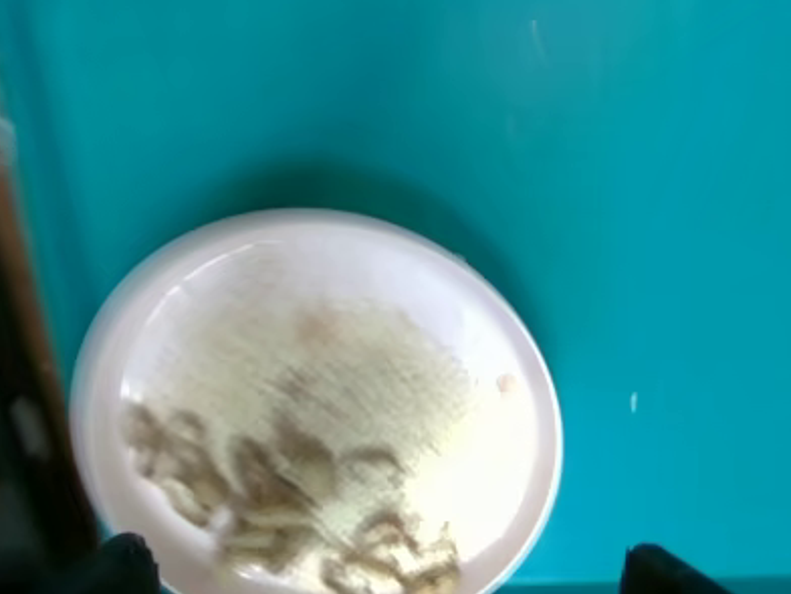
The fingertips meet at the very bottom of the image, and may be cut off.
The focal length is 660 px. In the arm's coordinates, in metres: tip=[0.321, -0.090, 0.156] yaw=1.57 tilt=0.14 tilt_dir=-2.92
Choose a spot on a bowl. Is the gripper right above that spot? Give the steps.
Bowl: at (192, 356)
Where the gripper would land: (400, 296)
Offset right in the image ≈ -0.081 m
Offset up in the image ≈ -0.027 m
Image right, in the arm's axes = (cos(yaw), sin(yaw)) = (cos(1.57), sin(1.57)) = (0.001, 1.000)
Image up, in the arm's axes = (-sin(yaw), cos(yaw)) = (-1.000, 0.001)
Move = offset right × image right + offset up × image up = -0.081 × (0.001, 1.000) + (-0.027) × (-1.000, 0.001) = (0.027, -0.081) m
Target = tip + move = (0.321, -0.090) + (0.027, -0.081) = (0.348, -0.171) m
Length of the move = √(0.027² + (-0.081)²) = 0.085 m
Lined up (within 0.02 m)? 0.085 ≥ 0.02, so no
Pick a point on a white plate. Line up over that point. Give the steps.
White plate: at (344, 257)
Where the gripper would land: (400, 296)
Offset right in the image ≈ -0.020 m
Offset up in the image ≈ 0.015 m
Image right, in the arm's axes = (cos(yaw), sin(yaw)) = (cos(1.57), sin(1.57)) = (0.001, 1.000)
Image up, in the arm's axes = (-sin(yaw), cos(yaw)) = (-1.000, 0.001)
Move = offset right × image right + offset up × image up = -0.020 × (0.001, 1.000) + 0.015 × (-1.000, 0.001) = (-0.015, -0.020) m
Target = tip + move = (0.321, -0.090) + (-0.015, -0.020) = (0.306, -0.110) m
Length of the move = √((-0.015)² + (-0.020)²) = 0.025 m
Lined up before moving (within 0.02 m)? 0.025 ≥ 0.02, so no
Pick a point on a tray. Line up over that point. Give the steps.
Tray: at (713, 154)
Where the gripper would land: (400, 296)
Offset right in the image ≈ 0.110 m
Offset up in the image ≈ 0.051 m
Image right, in the arm's axes = (cos(yaw), sin(yaw)) = (cos(1.57), sin(1.57)) = (0.001, 1.000)
Image up, in the arm's axes = (-sin(yaw), cos(yaw)) = (-1.000, 0.001)
Move = offset right × image right + offset up × image up = 0.110 × (0.001, 1.000) + 0.051 × (-1.000, 0.001) = (-0.051, 0.110) m
Target = tip + move = (0.321, -0.090) + (-0.051, 0.110) = (0.270, 0.020) m
Length of the move = √((-0.051)² + 0.110²) = 0.121 m
Lined up before moving (within 0.02 m)? 0.121 ≥ 0.02, so no
